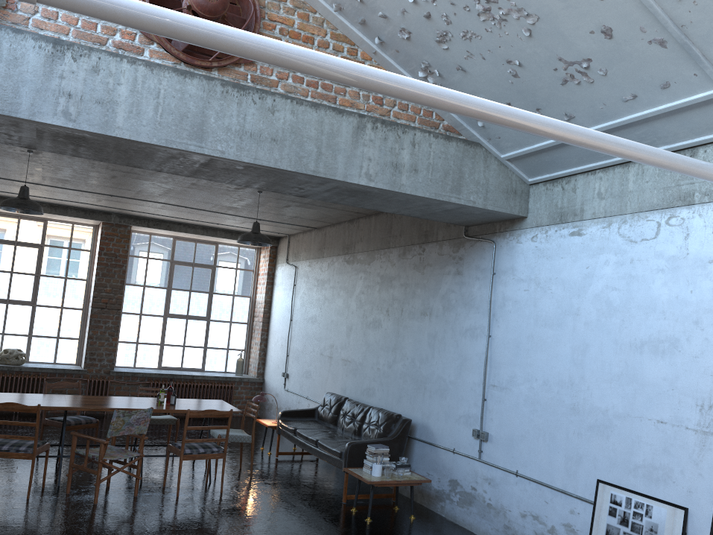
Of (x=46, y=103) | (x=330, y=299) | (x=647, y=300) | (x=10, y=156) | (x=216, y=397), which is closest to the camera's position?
(x=46, y=103)

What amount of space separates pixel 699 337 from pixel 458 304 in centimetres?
327

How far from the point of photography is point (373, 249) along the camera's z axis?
33.5ft

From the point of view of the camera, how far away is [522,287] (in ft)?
22.7

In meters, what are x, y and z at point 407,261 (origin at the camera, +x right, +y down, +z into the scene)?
(0.72, -0.08, 9.19)

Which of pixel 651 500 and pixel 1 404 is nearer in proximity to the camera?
pixel 651 500

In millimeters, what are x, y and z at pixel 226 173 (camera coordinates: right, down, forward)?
(-1221, -883, 6207)

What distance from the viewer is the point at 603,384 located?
19.0ft

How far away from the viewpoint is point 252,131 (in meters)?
5.71

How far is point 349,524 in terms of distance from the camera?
7.06 meters

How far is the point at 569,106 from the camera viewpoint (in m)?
5.59

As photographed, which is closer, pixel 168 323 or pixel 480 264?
pixel 480 264

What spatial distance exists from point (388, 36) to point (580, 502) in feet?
14.8

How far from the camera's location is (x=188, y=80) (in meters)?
5.50

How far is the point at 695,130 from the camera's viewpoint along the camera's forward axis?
508cm

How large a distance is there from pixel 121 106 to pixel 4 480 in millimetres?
4892

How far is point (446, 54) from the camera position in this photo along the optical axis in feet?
19.0

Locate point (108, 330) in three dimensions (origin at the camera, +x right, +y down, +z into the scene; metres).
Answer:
(-4.85, 1.23, 12.99)

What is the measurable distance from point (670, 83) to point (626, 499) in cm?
331

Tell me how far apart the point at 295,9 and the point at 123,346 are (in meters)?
9.74

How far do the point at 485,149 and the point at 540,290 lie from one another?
1546mm

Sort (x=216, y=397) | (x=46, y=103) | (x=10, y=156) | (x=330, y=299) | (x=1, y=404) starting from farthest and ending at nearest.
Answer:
(x=216, y=397) → (x=330, y=299) → (x=10, y=156) → (x=1, y=404) → (x=46, y=103)

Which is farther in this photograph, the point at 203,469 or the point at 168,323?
the point at 168,323
